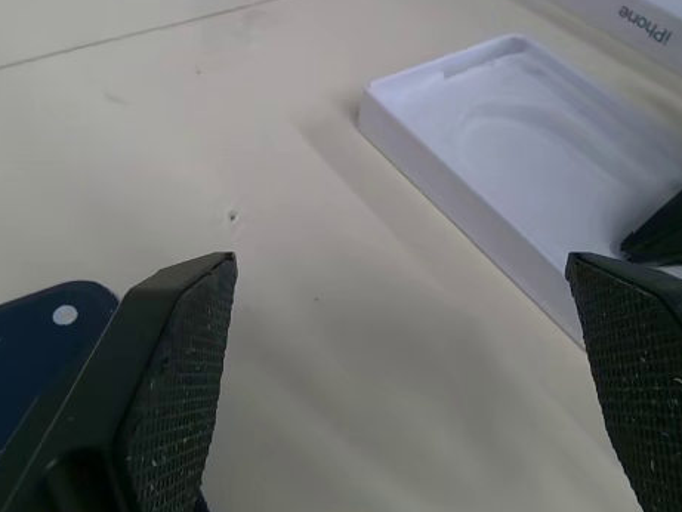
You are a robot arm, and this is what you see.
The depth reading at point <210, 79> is 24 cm.
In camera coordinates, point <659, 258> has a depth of 19 cm.
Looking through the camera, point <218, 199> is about 20 cm away.
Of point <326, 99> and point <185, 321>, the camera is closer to point <185, 321>.
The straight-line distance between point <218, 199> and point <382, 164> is 6 cm.
